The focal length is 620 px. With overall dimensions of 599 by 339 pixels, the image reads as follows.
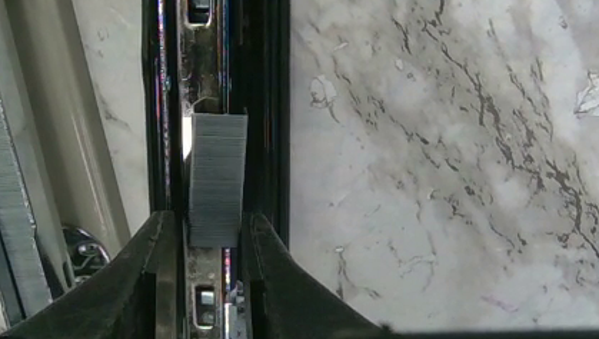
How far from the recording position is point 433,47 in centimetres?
16.3

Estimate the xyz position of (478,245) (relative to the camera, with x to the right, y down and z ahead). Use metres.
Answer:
(0.050, 0.021, 0.184)

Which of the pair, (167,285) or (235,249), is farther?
(235,249)

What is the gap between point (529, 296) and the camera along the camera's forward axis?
0.189m

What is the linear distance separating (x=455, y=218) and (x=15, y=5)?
133 mm

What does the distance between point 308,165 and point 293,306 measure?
0.093 m

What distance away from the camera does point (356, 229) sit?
185mm

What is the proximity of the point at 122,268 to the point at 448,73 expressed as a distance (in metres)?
0.102

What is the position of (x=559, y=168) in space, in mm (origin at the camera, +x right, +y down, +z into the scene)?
(69, -1, 173)

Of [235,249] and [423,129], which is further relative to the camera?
[423,129]

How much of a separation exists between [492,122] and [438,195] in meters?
0.025

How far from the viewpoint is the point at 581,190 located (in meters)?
0.175

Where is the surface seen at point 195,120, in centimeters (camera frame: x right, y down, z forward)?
(-2.4, -1.1, 13.7)

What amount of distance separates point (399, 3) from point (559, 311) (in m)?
0.102

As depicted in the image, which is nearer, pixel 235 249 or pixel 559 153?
pixel 235 249

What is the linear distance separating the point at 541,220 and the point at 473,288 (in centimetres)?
2.8

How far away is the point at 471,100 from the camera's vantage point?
0.551 feet

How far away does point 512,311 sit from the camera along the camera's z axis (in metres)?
0.191

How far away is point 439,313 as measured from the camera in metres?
0.194

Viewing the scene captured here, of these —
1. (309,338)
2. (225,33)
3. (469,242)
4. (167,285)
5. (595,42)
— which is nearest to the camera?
(309,338)

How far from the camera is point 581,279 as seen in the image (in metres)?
0.186

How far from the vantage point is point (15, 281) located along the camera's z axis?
164 millimetres

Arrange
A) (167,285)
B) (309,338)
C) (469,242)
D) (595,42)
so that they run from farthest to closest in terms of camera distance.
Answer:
(469,242) > (595,42) > (167,285) > (309,338)
